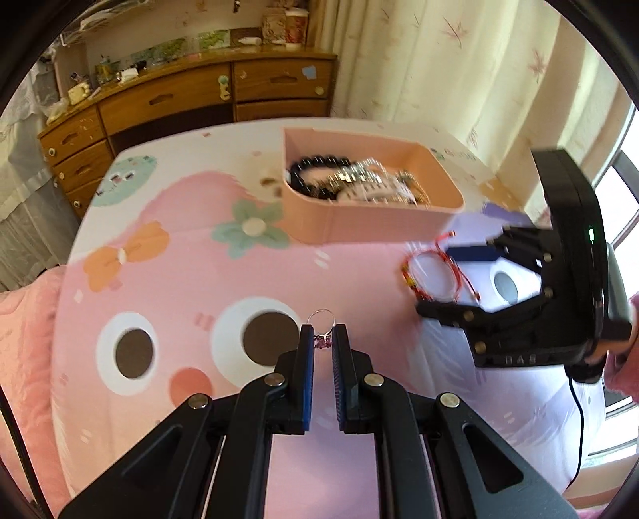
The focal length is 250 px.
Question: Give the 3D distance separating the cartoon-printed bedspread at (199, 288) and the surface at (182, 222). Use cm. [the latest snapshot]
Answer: 8.0 cm

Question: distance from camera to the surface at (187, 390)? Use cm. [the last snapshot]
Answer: 13.6 cm

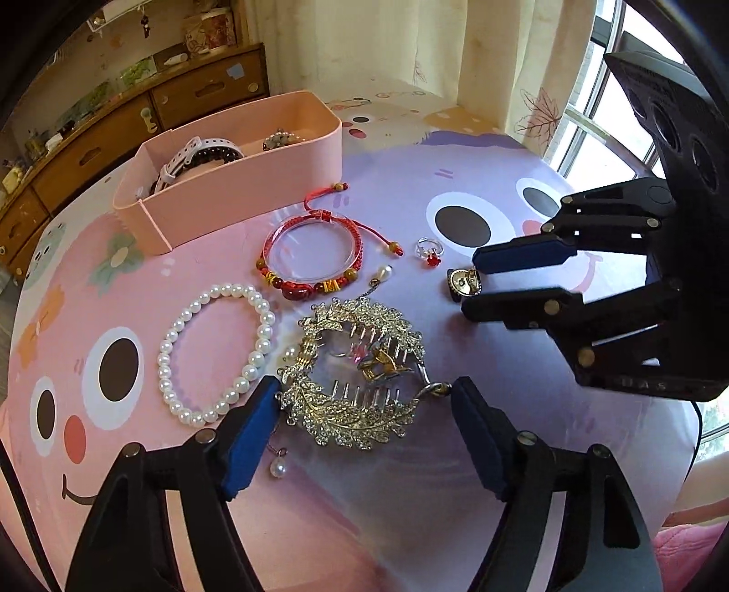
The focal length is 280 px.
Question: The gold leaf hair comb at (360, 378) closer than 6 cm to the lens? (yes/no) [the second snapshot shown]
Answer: No

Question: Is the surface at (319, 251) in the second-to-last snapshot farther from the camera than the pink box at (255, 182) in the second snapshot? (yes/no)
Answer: Yes

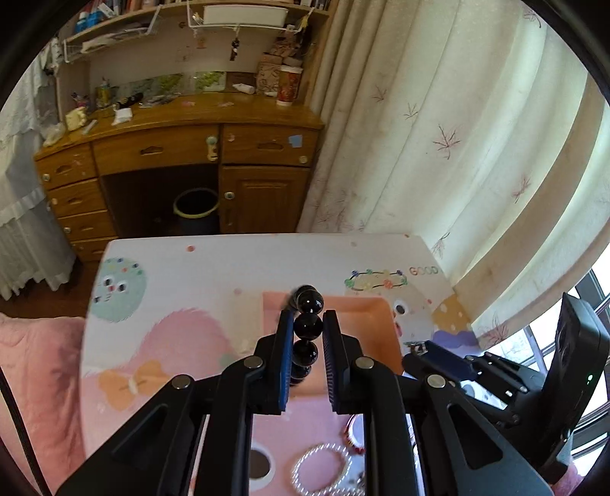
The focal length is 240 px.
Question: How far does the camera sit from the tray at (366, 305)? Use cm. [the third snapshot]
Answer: 32.9 cm

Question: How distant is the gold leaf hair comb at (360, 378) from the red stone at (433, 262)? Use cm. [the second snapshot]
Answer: 7.8 cm

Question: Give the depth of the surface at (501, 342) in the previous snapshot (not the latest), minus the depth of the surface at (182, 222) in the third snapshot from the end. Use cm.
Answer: -7.6 cm

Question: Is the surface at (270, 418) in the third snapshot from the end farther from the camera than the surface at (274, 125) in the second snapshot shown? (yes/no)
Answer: No

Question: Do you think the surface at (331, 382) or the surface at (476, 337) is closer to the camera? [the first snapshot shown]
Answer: The surface at (476, 337)

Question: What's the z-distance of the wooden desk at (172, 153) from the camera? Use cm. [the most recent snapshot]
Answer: 63.8 cm

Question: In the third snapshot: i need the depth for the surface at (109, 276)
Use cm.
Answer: 28.2 cm

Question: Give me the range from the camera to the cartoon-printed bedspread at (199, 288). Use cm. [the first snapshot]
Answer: 17.9 cm

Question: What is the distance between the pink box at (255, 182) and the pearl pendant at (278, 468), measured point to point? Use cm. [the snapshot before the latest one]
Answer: 16.1 cm

